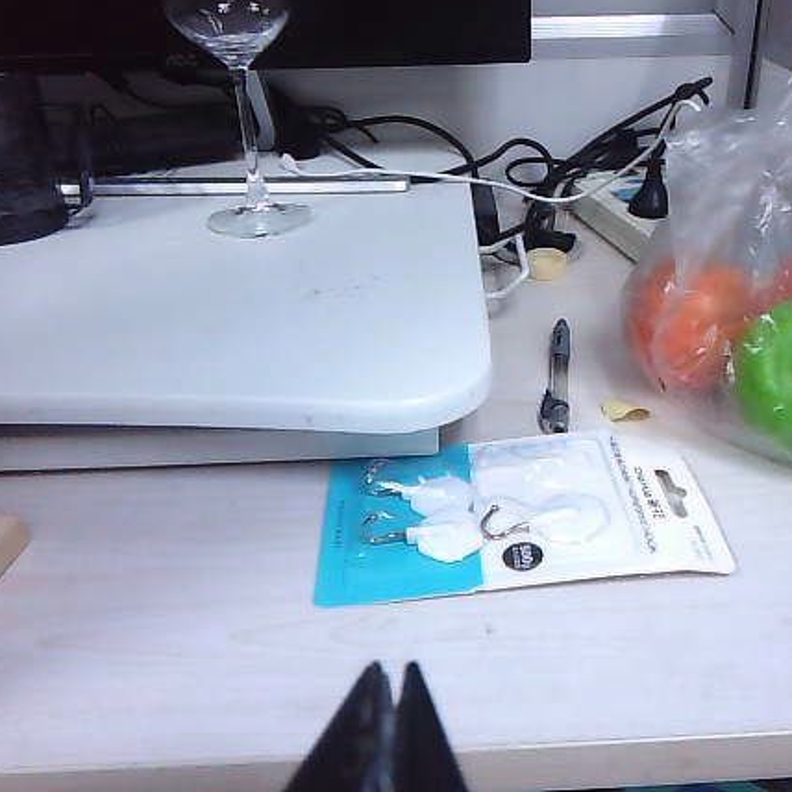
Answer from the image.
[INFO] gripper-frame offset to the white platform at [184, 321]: 157 mm to the left; 149 mm down; 336 mm forward
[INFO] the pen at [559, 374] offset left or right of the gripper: 53 mm to the right
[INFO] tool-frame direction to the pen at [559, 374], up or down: down
